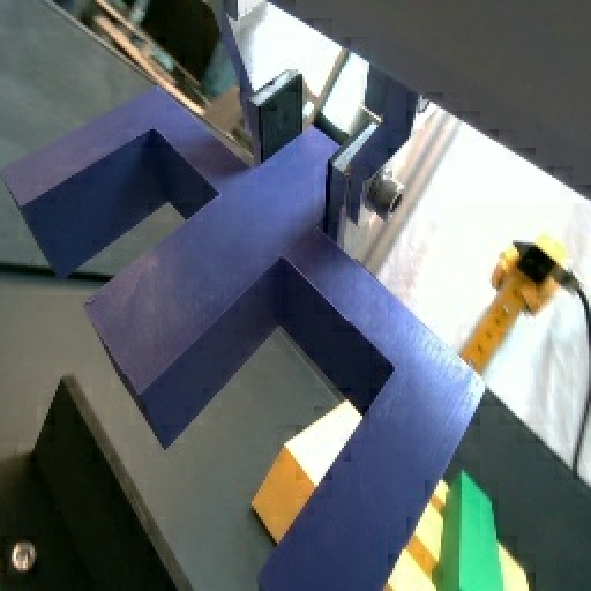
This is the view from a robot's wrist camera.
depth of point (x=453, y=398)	5.1 in.
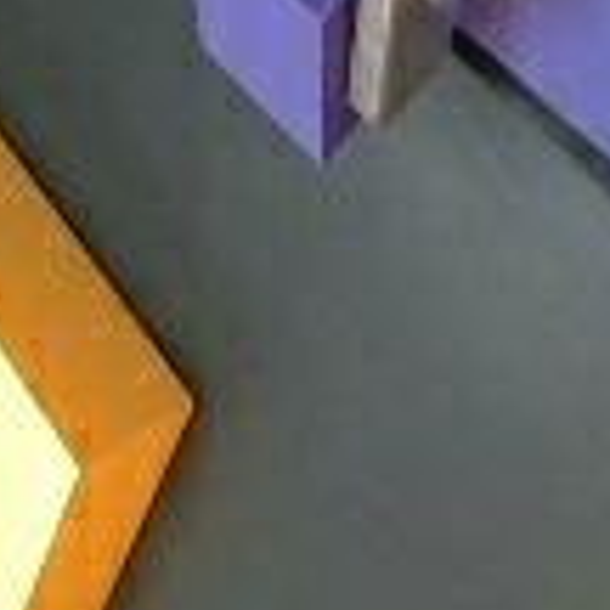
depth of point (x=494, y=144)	8.5 in.
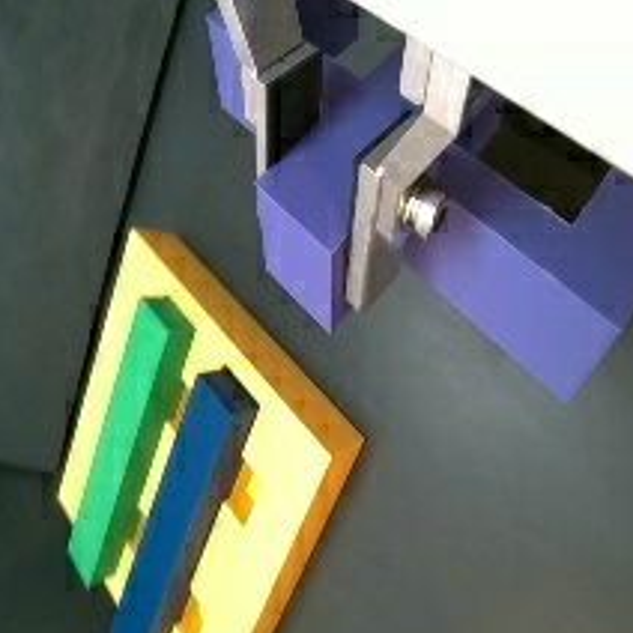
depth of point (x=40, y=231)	18.1 in.
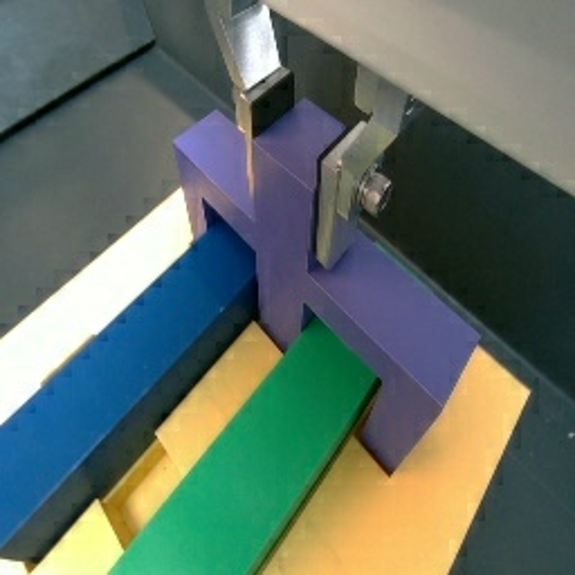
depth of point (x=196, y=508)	5.4 in.
